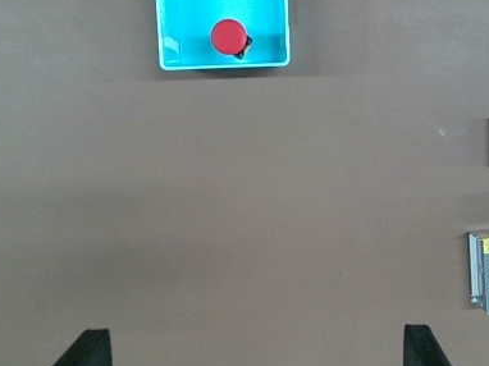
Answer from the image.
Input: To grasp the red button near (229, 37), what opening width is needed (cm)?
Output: 4.1 cm.
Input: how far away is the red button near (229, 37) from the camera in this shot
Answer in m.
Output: 0.539 m.
